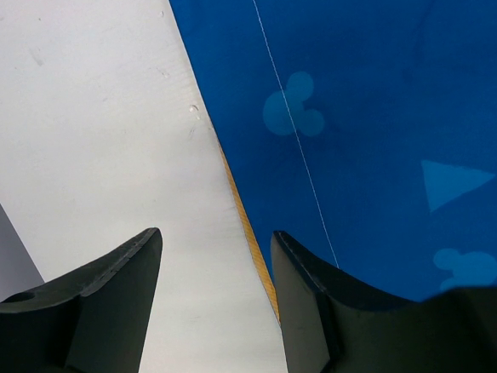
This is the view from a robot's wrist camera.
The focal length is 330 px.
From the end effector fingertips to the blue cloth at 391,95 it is 11.5 cm.
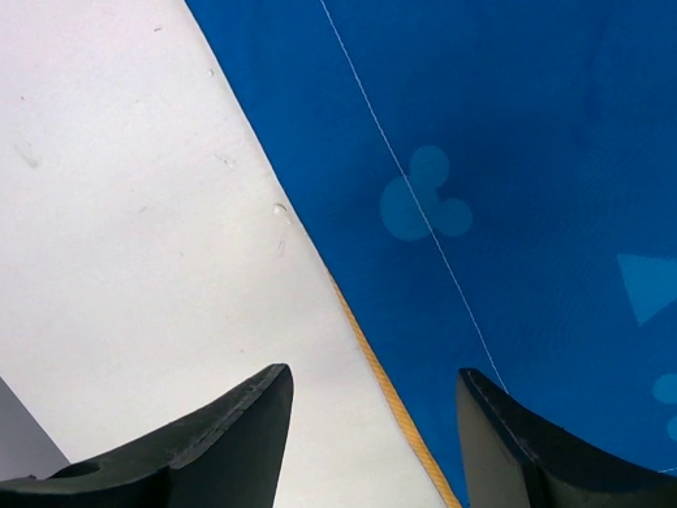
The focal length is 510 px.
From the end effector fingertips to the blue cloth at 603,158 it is 10.9 cm.
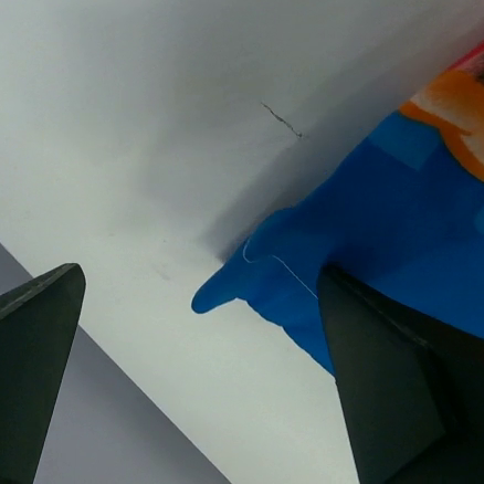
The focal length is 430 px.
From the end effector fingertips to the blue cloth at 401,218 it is 6.7 cm.
